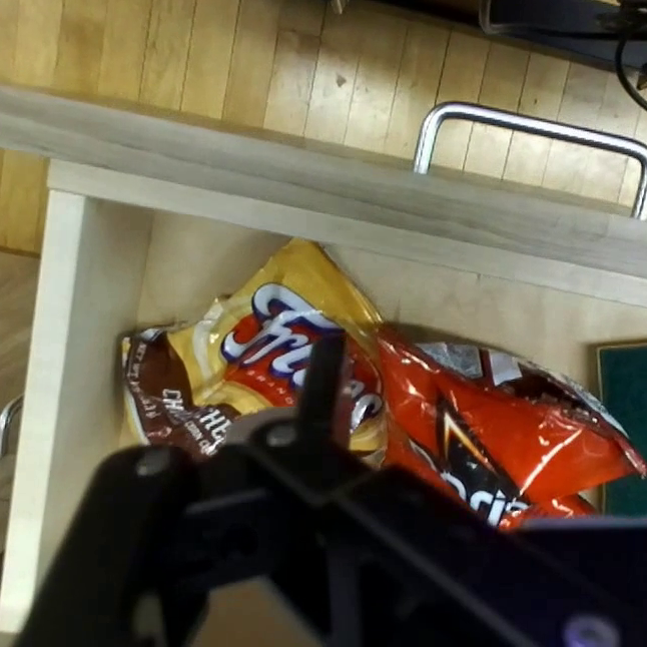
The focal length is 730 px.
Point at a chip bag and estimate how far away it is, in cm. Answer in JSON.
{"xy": [213, 370], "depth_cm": 33.9}
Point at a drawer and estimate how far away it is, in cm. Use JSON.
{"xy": [142, 262], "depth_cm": 34.9}
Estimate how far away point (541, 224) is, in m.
0.256
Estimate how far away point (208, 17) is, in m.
1.028
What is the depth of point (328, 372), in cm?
13.8
